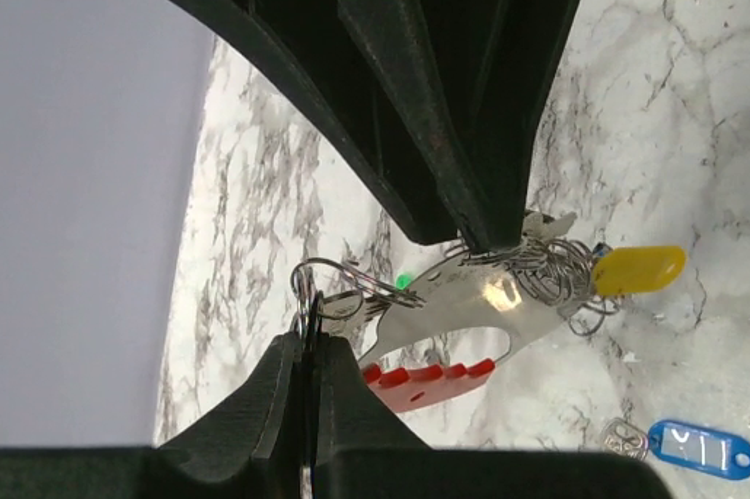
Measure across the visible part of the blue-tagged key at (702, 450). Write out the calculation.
Actual size ≈ 2.3 cm
Edges: (697, 471), (709, 429)
Size in the image = sqrt((709 - 697)^2 + (471 - 429)^2) = 44 px
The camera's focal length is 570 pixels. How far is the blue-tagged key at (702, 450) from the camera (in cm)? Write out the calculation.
Distance = focal length * actual size / size in the image = 570 * 2.3 / 44 = 29.8 cm
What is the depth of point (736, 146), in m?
0.288
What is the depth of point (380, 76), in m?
0.116
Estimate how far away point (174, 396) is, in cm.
69.0
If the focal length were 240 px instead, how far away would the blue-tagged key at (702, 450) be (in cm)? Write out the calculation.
Distance = focal length * actual size / size in the image = 240 * 2.3 / 44 = 12.5 cm
